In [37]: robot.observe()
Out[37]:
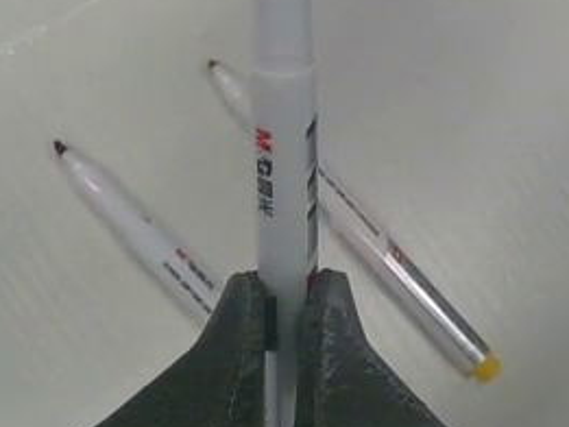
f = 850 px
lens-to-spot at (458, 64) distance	27.3 cm.
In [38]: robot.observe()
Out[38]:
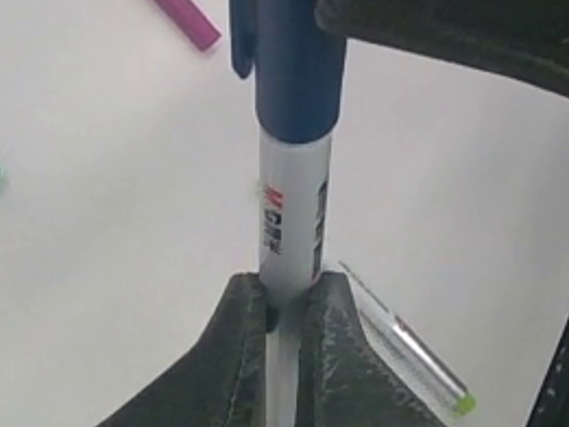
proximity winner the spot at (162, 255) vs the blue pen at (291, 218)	The blue pen at (291, 218).
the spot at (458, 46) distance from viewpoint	9.4 cm.
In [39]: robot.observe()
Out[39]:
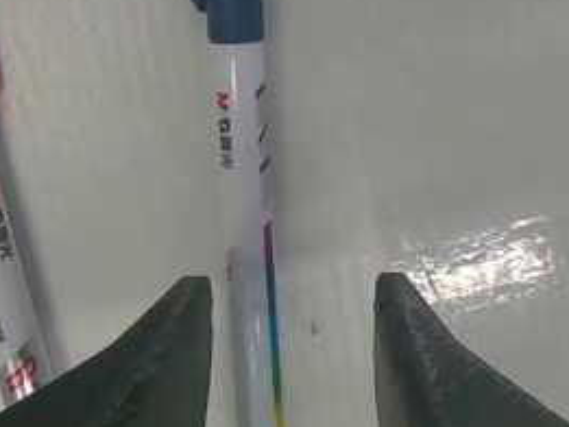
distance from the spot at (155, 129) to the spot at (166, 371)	7.3 cm.
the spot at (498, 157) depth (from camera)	18.0 cm.
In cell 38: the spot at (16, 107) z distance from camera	31.2 cm.
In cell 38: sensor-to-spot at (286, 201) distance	12.1 cm.
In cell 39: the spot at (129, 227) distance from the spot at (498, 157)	7.9 cm.
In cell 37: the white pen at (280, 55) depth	11.7 cm.
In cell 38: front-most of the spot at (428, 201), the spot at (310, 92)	The spot at (310, 92).
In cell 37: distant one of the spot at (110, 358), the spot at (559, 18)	The spot at (559, 18).
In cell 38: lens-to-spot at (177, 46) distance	36.2 cm.
